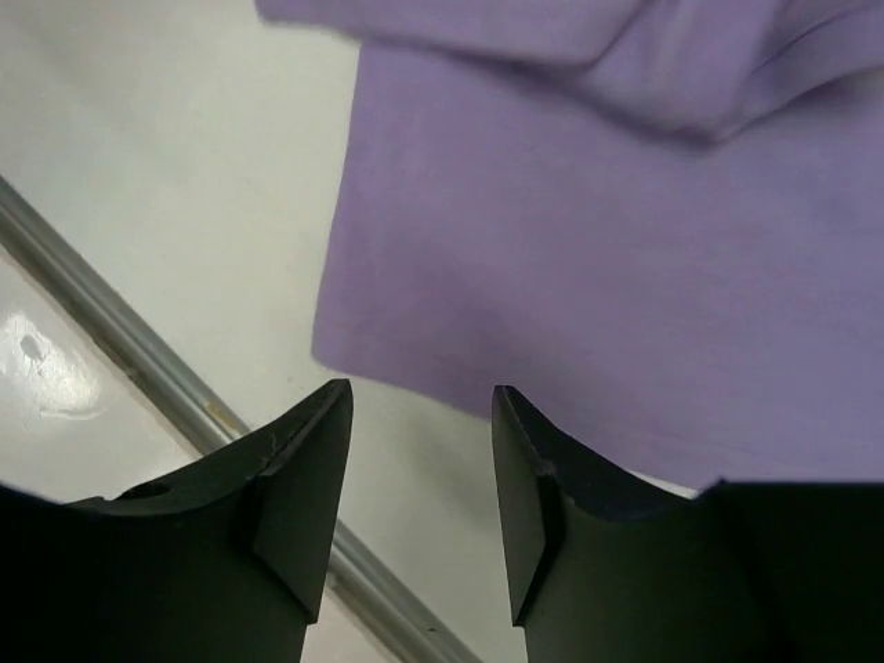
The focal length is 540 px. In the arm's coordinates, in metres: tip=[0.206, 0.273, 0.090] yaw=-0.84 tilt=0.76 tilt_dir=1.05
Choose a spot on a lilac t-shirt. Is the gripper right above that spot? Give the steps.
Lilac t-shirt: at (612, 203)
Spot straight below the gripper: (479, 351)
Error right in the image ≈ 0.048 m
Error up in the image ≈ 0.058 m
Image right, in the arm's axes = (cos(yaw), sin(yaw)) = (cos(-0.84), sin(-0.84)) = (0.667, -0.745)
Image up, in the arm's axes = (-sin(yaw), cos(yaw)) = (0.745, 0.667)
Move = error right · image right + error up · image up = 0.048 · (0.667, -0.745) + 0.058 · (0.745, 0.667) = (0.075, 0.003) m
Target = tip + move = (0.206, 0.273) + (0.075, 0.003) = (0.281, 0.276) m
Length of the move = √(0.075² + 0.003²) = 0.075 m
Lined up (within 0.02 m)? 0.075 ≥ 0.02, so no
